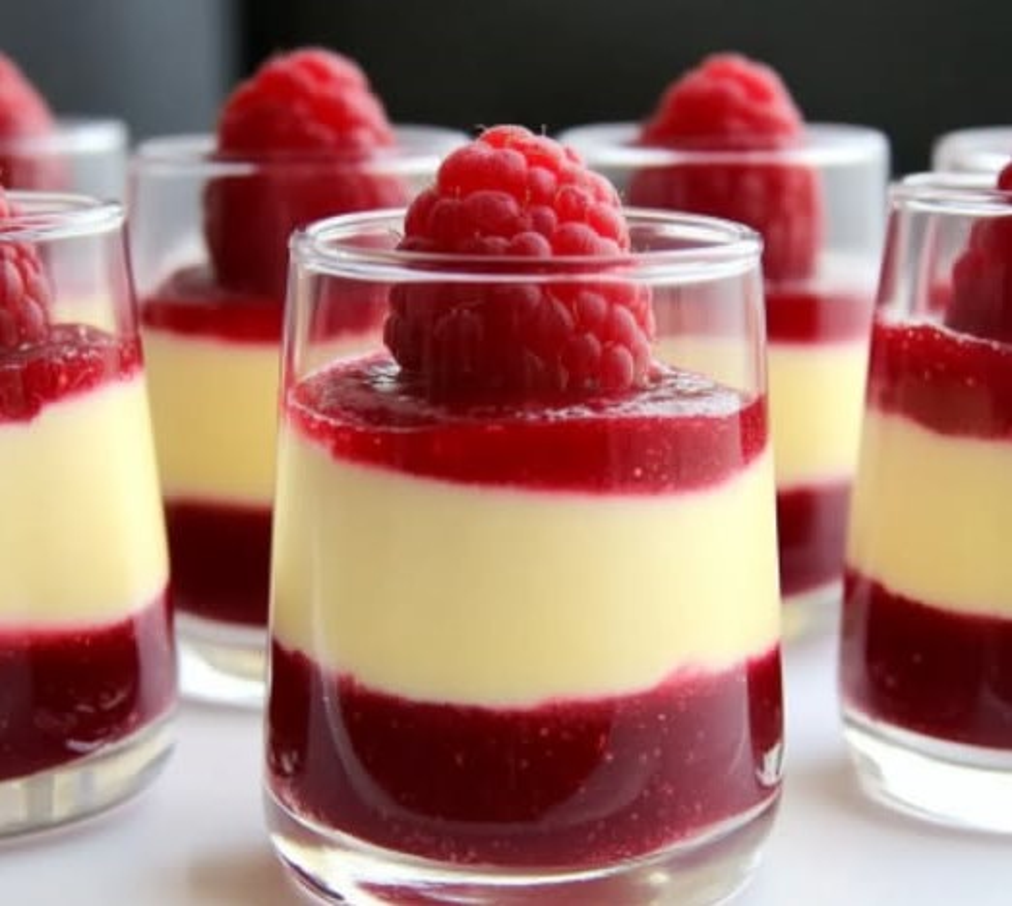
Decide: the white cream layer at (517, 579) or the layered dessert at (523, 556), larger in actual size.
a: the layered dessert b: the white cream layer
a
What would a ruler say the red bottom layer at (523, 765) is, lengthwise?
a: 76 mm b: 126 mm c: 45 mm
c
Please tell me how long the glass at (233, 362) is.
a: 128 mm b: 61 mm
b
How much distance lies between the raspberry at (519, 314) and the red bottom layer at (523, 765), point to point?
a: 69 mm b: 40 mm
b
